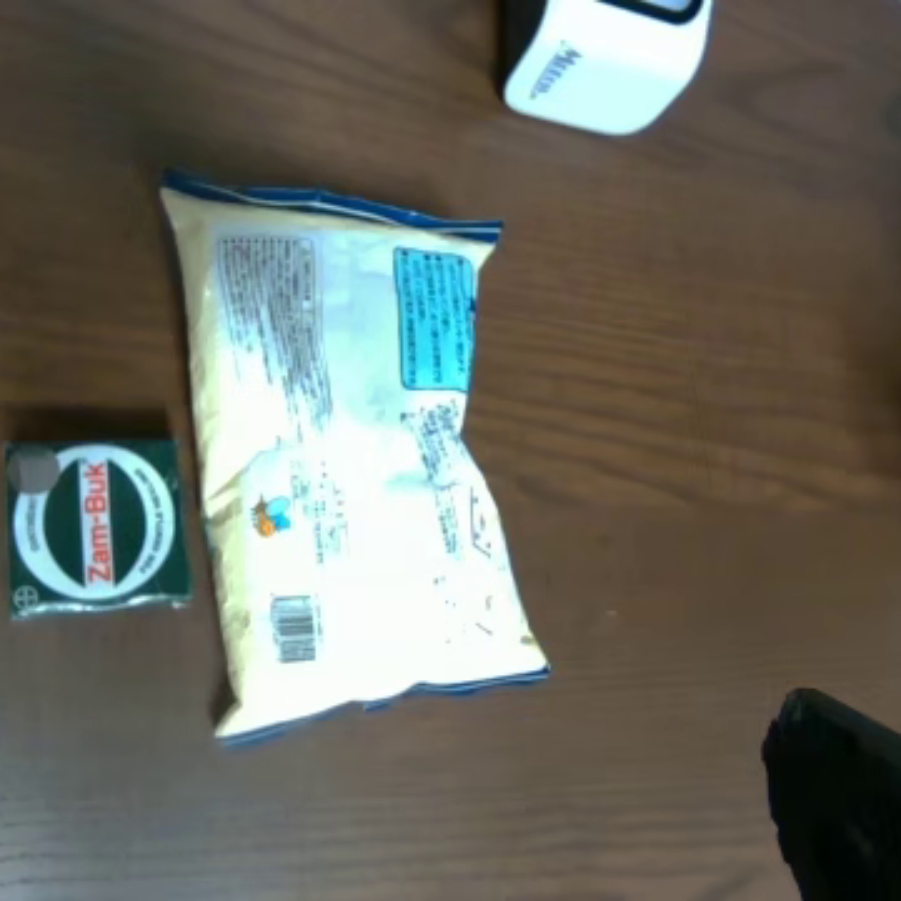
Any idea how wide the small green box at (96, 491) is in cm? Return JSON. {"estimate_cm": 6}
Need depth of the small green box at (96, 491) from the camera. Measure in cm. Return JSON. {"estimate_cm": 30}
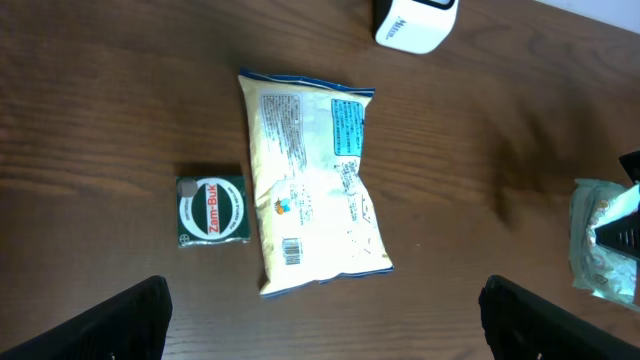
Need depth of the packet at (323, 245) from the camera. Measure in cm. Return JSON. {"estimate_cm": 30}
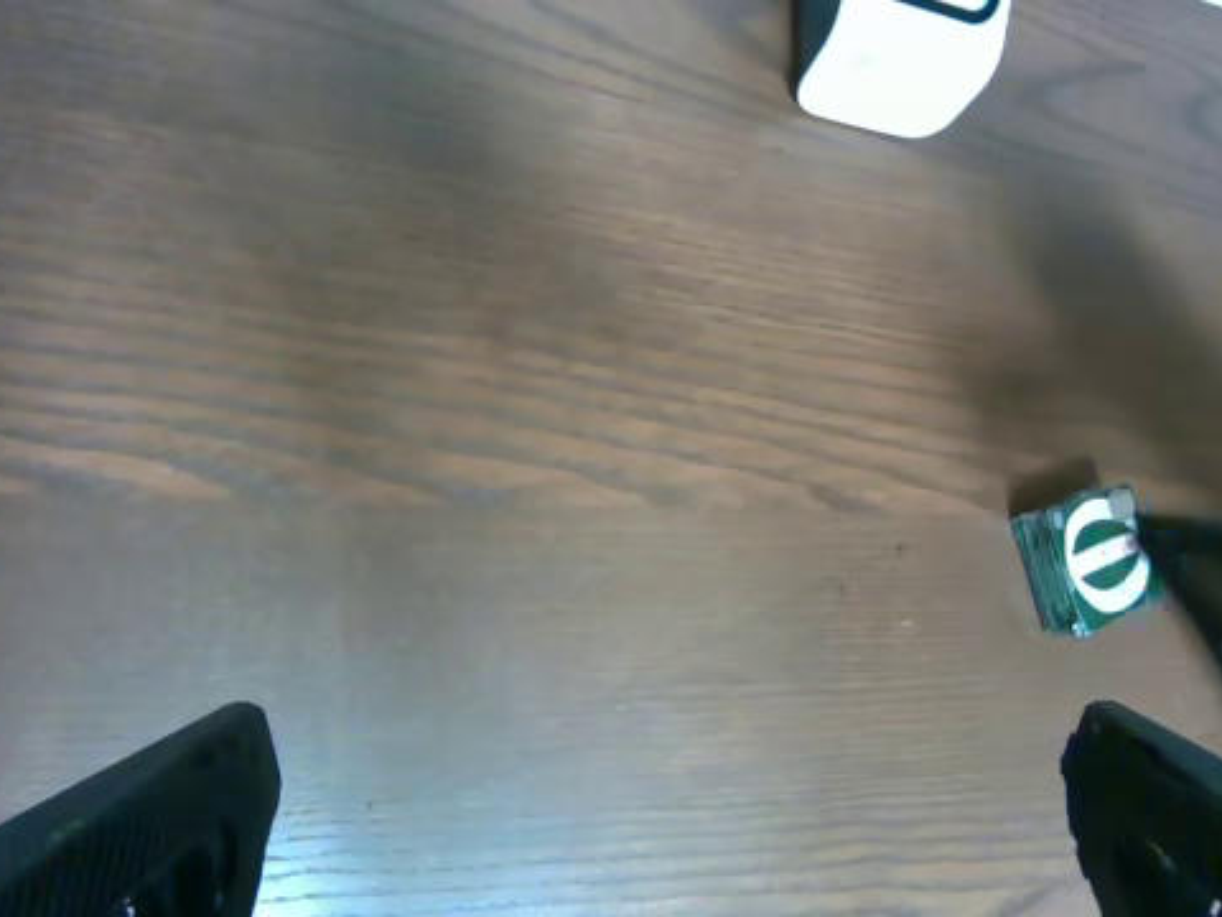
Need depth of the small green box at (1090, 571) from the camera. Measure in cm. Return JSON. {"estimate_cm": 40}
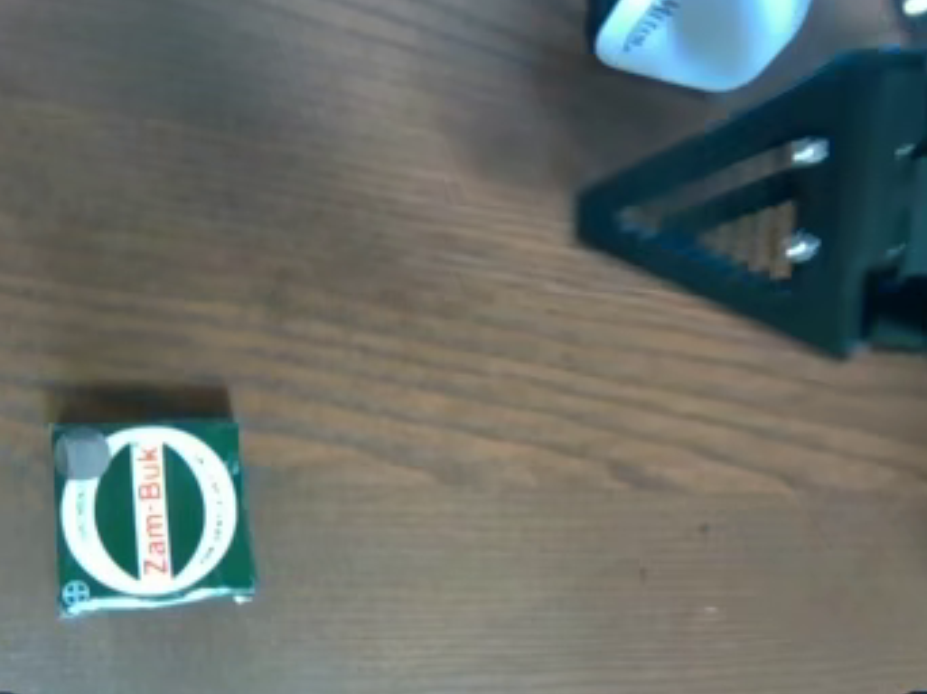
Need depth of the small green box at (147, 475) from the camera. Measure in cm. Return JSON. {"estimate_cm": 30}
